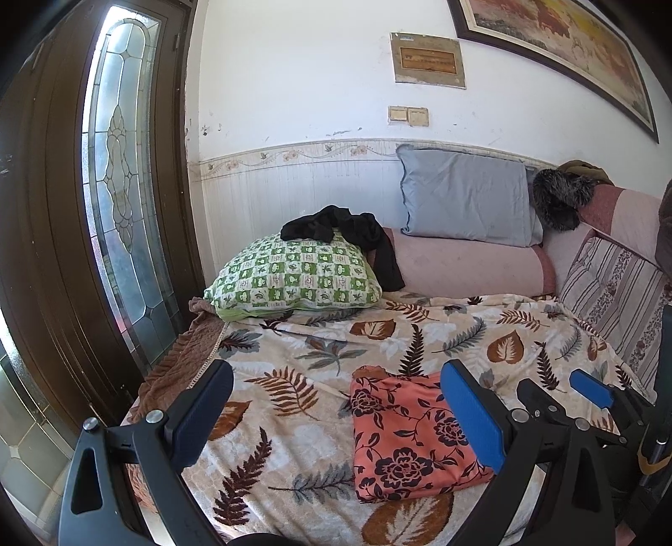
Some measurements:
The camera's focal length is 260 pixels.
which direction does the grey pillow at x=456, y=194 need to be dragged to reach the green checked pillow at x=274, y=275, right or left?
Answer:
left
Could you check if the green checked pillow at x=274, y=275 is to the left or right of the coral floral garment at x=411, y=446 in this image?
Answer:
left
How do I get the black garment at x=360, y=230 to the location of the grey pillow at x=456, y=194? Answer in camera directions: left/right, up/down, forward/back. Measure in mm. Use signs: + is right and down and forward.
Answer:
[+380, -164, +1]
